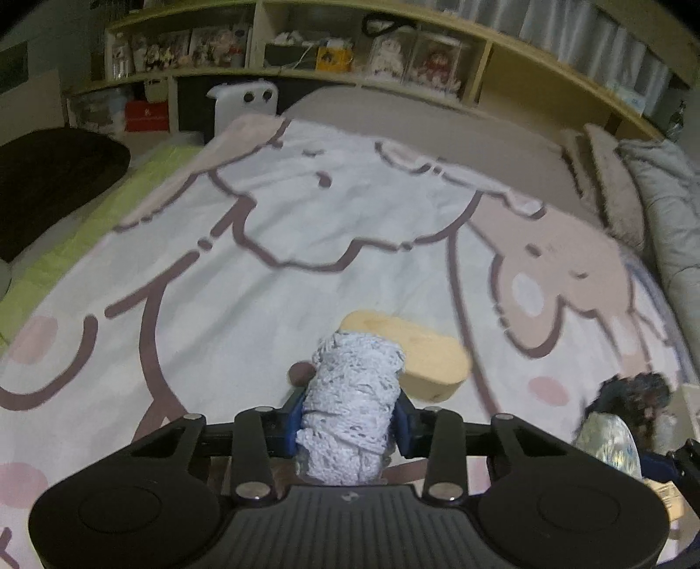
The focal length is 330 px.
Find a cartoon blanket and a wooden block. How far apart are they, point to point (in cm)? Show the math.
Cartoon blanket: at (292, 226), depth ≈ 29.2 cm
Wooden block: at (438, 362), depth ≈ 20.6 cm
Difference across the image ≈ 15.9 cm
Depth difference = 29.2 - 20.6 = 8.6 cm
Total distance = √(difference across the image² + depth difference²) = √(15.9² + 8.6²) = 18.1 cm
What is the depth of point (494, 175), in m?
0.537
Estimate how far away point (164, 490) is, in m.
0.054
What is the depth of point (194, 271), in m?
0.229
